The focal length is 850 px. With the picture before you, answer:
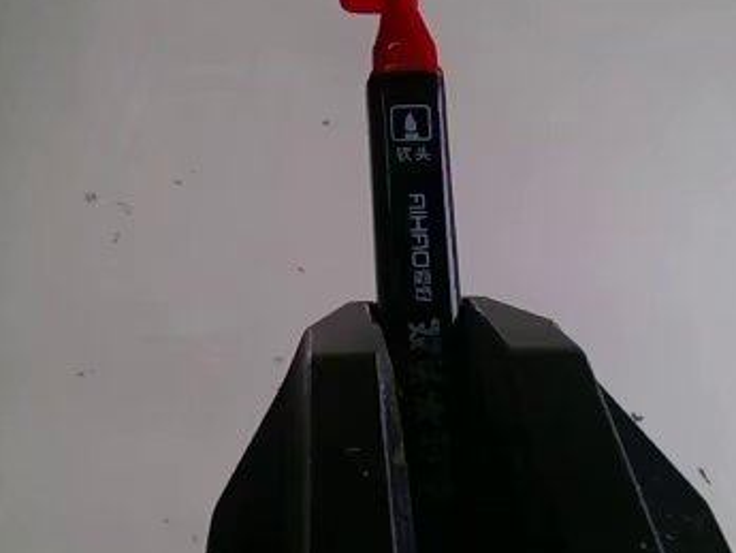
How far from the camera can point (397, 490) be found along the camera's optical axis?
0.211 ft

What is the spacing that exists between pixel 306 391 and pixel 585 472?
23mm

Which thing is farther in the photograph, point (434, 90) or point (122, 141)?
point (122, 141)

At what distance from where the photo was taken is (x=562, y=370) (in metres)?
0.074

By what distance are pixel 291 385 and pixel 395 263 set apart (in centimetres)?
2.4

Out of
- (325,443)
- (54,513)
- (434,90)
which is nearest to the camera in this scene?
(325,443)

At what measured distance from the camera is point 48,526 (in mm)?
160

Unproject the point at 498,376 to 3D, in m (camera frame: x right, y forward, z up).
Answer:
(0.012, 0.077, -0.009)

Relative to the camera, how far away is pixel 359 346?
0.253 feet

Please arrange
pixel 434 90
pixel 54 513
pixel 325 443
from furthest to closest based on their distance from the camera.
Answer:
1. pixel 54 513
2. pixel 434 90
3. pixel 325 443

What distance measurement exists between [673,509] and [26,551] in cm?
13.3

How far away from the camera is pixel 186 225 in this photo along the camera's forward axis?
0.198 metres

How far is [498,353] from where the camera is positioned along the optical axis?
0.262 feet

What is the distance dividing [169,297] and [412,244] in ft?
0.355

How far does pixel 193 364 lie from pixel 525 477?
0.127 m

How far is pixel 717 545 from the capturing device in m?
0.064

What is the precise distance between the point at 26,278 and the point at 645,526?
15.0 cm

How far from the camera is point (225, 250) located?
0.653ft

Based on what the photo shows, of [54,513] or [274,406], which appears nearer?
[274,406]

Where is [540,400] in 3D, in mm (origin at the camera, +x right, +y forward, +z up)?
(14, 71, -10)

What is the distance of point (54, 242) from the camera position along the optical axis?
0.184 metres

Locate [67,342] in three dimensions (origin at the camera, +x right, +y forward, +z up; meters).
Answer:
(-0.065, 0.176, -0.014)
